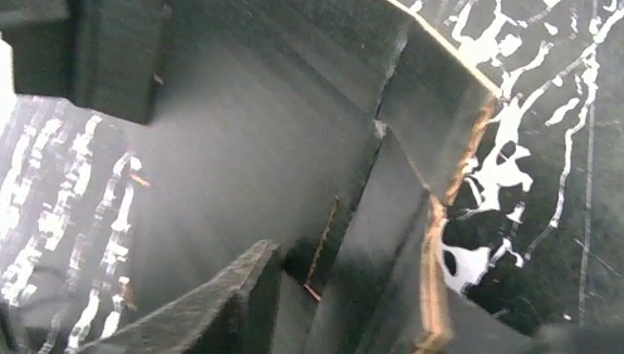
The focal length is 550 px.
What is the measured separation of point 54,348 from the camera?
0.398 meters

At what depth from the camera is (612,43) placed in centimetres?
16.7

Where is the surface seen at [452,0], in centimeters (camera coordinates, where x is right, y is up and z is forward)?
(5.8, 7.2, 21.9)

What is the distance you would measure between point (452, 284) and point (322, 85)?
92mm

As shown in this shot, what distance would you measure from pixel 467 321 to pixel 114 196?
13.63 inches

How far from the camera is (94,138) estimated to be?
44.5 cm

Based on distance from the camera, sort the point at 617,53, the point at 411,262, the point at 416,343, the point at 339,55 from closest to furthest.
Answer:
1. the point at 416,343
2. the point at 411,262
3. the point at 339,55
4. the point at 617,53

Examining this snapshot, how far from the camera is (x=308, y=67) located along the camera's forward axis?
0.449ft

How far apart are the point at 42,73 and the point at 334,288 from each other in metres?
0.156

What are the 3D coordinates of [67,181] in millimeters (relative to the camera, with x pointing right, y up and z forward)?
(-200, -4, 465)

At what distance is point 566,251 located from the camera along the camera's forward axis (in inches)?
6.30

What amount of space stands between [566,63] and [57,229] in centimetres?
40.7

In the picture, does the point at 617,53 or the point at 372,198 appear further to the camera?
the point at 617,53

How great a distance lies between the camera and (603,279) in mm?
151

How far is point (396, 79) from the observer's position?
109 mm

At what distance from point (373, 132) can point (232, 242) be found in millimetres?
80

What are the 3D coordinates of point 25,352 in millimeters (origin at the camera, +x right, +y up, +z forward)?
(-219, -135, 433)

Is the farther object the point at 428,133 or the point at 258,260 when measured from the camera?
the point at 258,260

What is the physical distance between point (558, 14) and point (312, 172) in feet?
0.366

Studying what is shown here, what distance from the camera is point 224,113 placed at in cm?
17.8

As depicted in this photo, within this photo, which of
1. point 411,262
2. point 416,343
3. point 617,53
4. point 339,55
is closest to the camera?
point 416,343

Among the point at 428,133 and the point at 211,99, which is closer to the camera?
the point at 428,133

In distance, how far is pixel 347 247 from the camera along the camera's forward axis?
0.412ft
